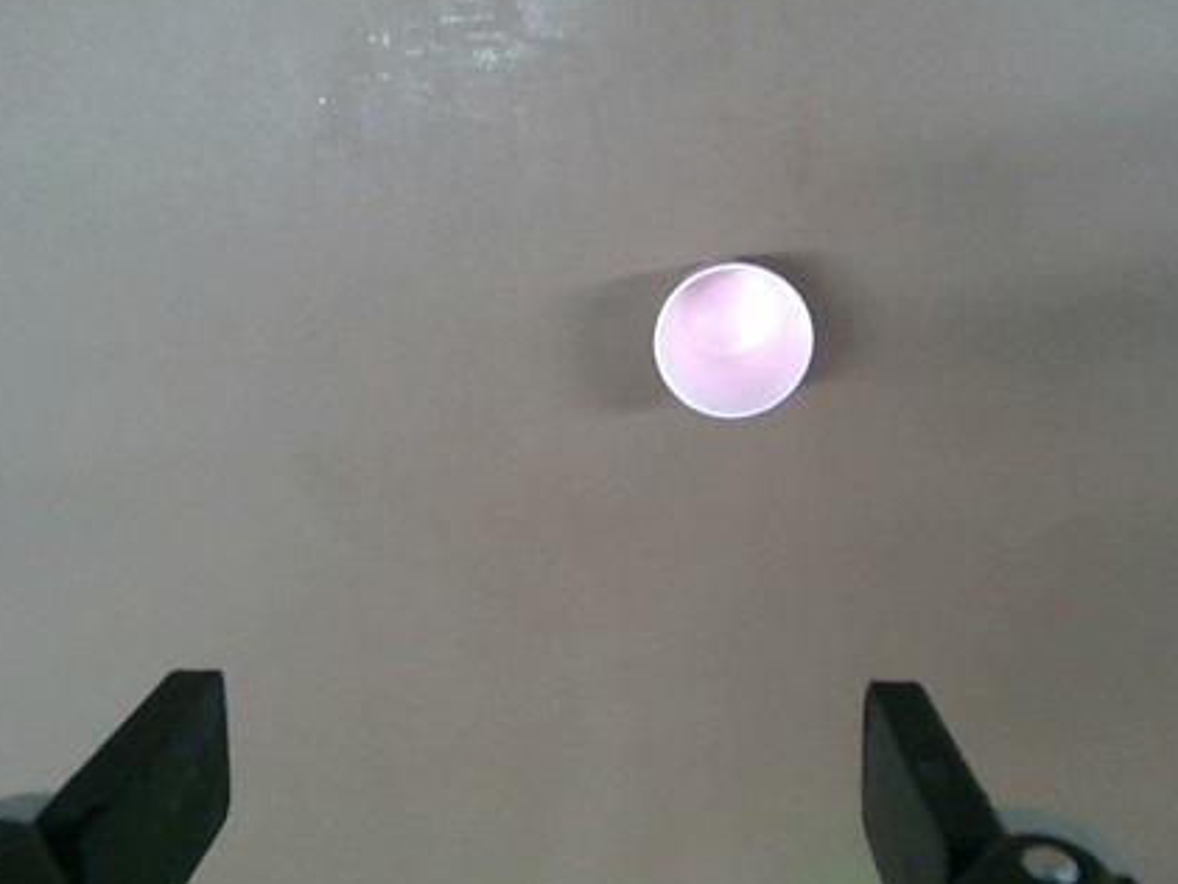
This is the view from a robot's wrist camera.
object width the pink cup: 83 millimetres
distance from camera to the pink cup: 597 millimetres
